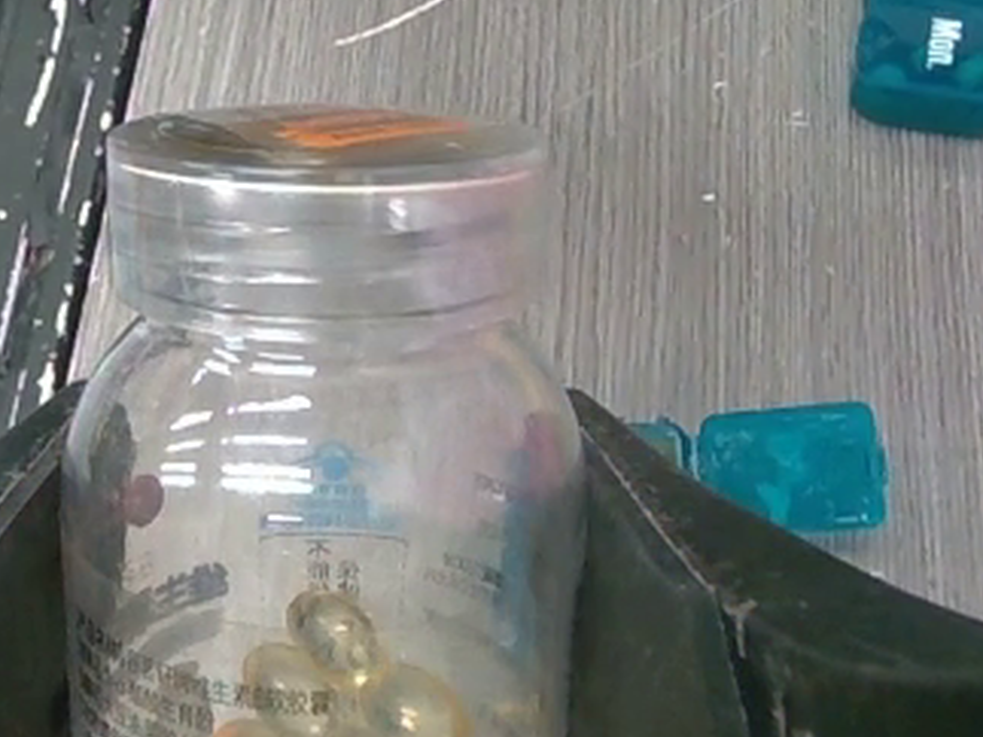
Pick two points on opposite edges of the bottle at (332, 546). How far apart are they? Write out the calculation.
True size ≈ 4.6 cm
Opposite edges: (65, 546), (579, 546)
Size in the image = 579 - 65 = 514 px
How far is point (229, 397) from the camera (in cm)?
9.6
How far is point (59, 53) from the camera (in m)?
0.378
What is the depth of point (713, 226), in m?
0.320
